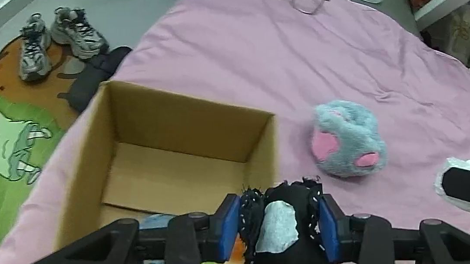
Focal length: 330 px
### In this image, is the grey-blue plush toy at (349, 146) narrower than 0.18 metres?
Yes

### Find the distance between the brown cardboard box and the camera.
0.317 metres

### Depth comparison between the pink bedsheet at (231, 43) and the grey-blue plush toy at (349, 146): which is farther?
The pink bedsheet

